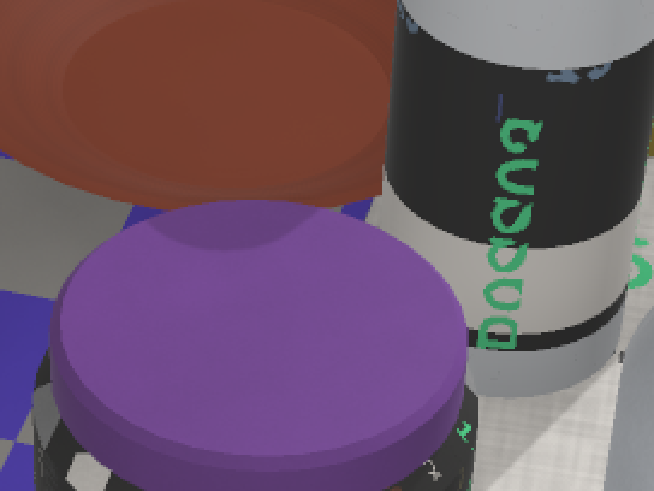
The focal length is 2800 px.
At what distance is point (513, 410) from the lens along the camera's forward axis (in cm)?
68.3

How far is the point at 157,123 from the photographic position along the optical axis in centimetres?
76.0

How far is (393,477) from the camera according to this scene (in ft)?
1.738

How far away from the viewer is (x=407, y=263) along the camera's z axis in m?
0.563
